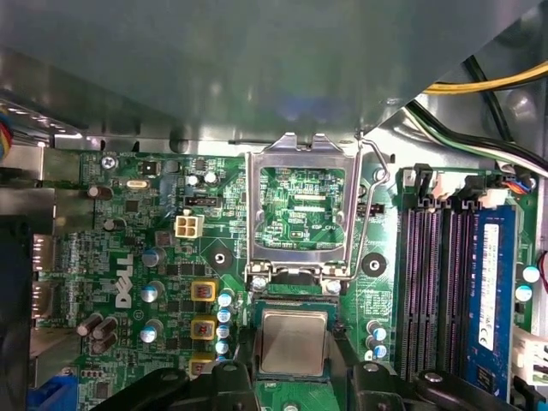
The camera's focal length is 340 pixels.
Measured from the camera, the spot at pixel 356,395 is 3.7 inches away.
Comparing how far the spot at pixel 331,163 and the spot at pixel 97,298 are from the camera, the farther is the spot at pixel 97,298.
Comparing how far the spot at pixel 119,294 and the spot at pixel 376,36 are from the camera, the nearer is the spot at pixel 376,36.
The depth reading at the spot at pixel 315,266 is 6.3 inches.
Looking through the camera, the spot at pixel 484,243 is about 5.9 inches away.
